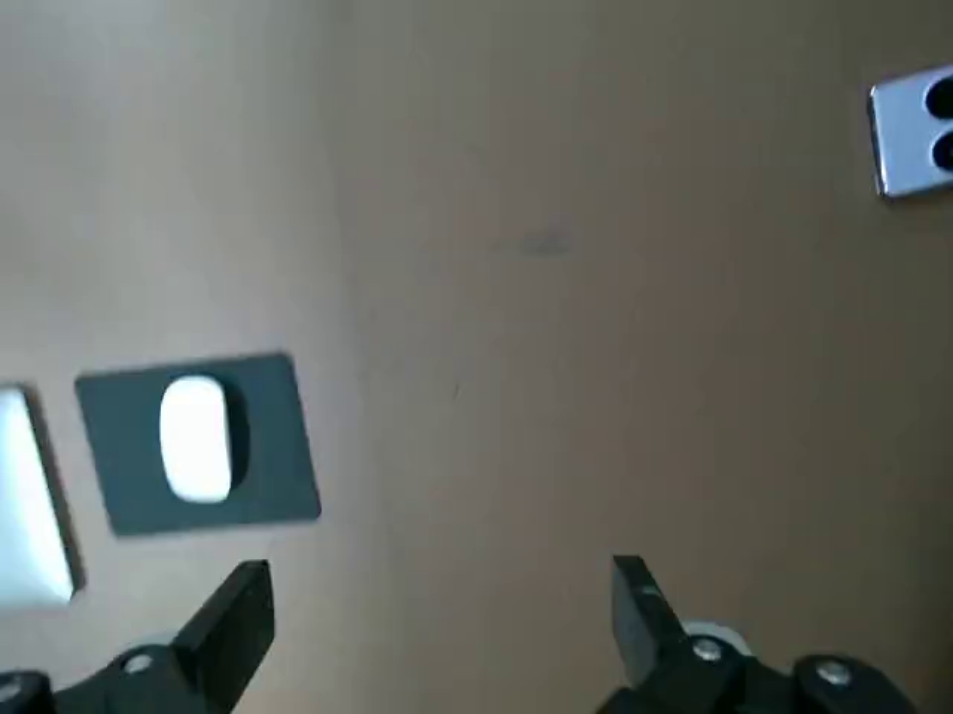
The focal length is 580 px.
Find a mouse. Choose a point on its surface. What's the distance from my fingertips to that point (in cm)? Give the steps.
Where the fingertips would meet: pixel (446, 561), depth: about 15.6 cm
Mouse: pixel (195, 435), depth: about 51.0 cm
Forward = object depth - fingertip depth = 51.0 - 15.6 = 35.4 cm
Right of the fingertips: about -24.3 cm
Down from the fingertips: about 1.3 cm
Total distance = sqrt(forward^2 + right^2 + down^2) = sqrt(35.4^2 + (-24.3)^2 + 1.3^2) = 43.0 cm
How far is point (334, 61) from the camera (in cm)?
47.3
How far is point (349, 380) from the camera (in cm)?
51.6
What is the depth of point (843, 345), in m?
0.491
